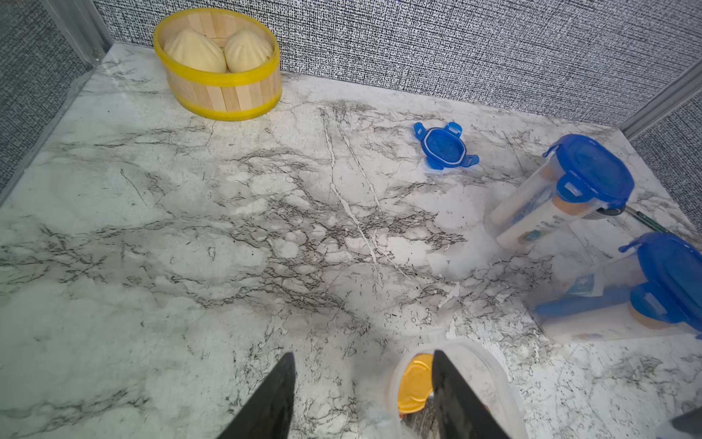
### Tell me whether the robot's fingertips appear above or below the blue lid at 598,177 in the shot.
below

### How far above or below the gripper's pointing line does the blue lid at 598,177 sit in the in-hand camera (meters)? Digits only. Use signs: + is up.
0.014

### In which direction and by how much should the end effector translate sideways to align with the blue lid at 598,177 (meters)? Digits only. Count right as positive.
0.247

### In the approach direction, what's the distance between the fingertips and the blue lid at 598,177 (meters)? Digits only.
0.183

